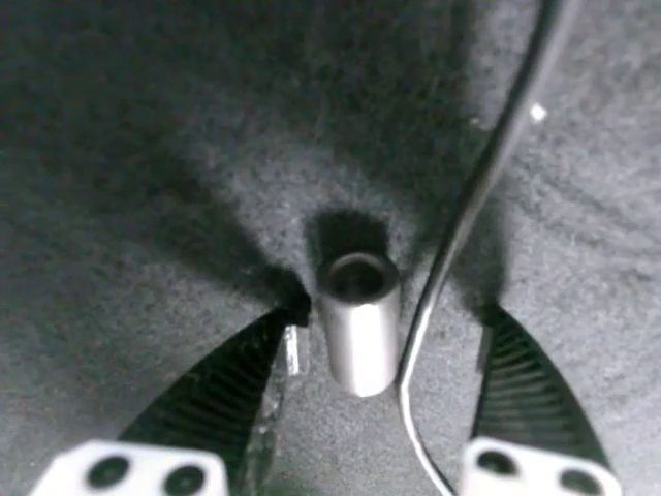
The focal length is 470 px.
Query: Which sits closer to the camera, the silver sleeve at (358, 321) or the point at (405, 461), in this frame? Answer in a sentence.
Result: Depth-wise, of the silver sleeve at (358, 321) and the point at (405, 461), the nearer is the silver sleeve at (358, 321).
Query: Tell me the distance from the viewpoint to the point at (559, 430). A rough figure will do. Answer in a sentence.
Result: Looking through the camera, the point at (559, 430) is about 9 centimeters away.
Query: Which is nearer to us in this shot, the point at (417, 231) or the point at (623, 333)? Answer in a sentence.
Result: In the comparison between the point at (417, 231) and the point at (623, 333), the closer to the camera is the point at (417, 231).
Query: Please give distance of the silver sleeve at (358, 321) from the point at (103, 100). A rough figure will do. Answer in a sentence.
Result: The real-world distance between the silver sleeve at (358, 321) and the point at (103, 100) is approximately 7 centimeters.
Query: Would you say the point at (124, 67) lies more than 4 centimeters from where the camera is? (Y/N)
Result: Y
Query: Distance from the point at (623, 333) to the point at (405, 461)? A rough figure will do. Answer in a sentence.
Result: As the crow flies, the point at (405, 461) to the point at (623, 333) is 11 centimeters.
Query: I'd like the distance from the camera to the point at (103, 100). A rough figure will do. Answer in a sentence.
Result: Measured from the camera, the point at (103, 100) is 10 centimeters away.
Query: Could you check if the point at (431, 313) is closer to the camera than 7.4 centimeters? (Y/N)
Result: N
